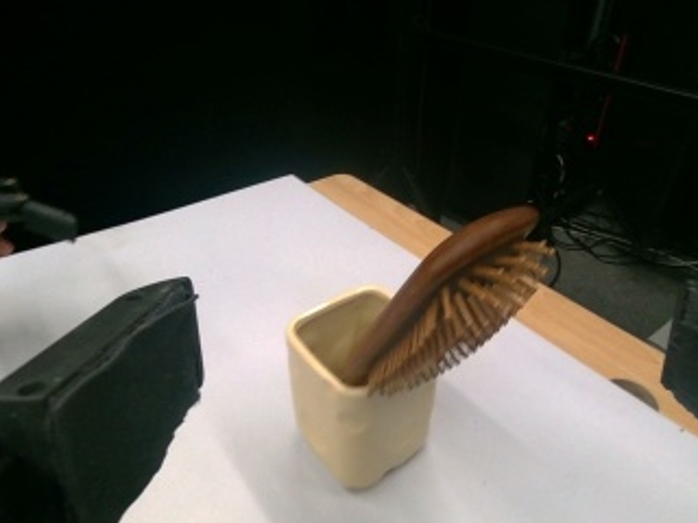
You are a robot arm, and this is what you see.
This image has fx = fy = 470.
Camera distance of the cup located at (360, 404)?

Somewhere near 26.9 cm.

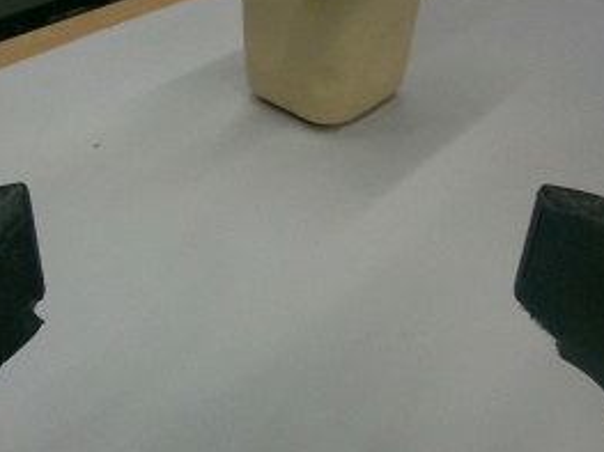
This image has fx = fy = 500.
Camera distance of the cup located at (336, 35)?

Somewhere near 25.5 cm.

